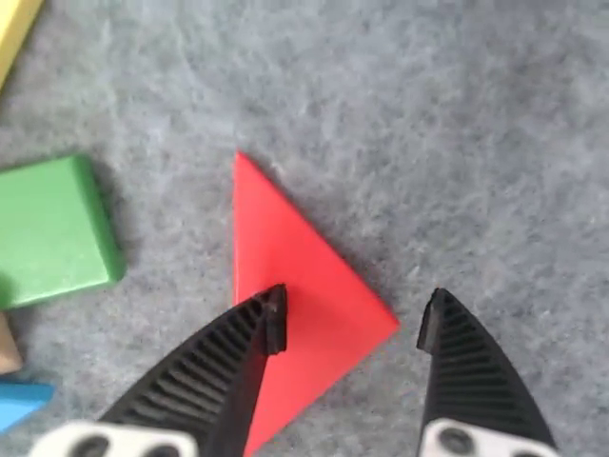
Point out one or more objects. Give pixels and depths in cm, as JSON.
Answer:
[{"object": "red triangle", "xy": [294, 277], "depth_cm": 12.3}, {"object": "green square", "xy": [52, 233], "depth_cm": 11.1}]

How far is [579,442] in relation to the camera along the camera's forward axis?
143 mm

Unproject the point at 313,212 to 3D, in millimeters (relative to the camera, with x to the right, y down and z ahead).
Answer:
(4, -3, 120)

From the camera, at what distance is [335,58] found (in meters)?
0.110

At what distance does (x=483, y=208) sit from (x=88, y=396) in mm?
129

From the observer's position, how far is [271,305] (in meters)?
0.108

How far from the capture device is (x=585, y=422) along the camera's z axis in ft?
0.463

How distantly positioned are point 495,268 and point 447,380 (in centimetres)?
5.0

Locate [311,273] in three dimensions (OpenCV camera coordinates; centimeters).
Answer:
(0.3, 1.4, 12.3)

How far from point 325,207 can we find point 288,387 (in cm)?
5.6

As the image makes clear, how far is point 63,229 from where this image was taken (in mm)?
111

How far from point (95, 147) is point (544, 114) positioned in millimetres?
119

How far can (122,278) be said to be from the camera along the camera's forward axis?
0.397 ft

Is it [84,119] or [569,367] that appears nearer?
[84,119]

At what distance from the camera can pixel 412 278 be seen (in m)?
0.126

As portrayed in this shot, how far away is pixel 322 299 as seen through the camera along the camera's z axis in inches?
4.90
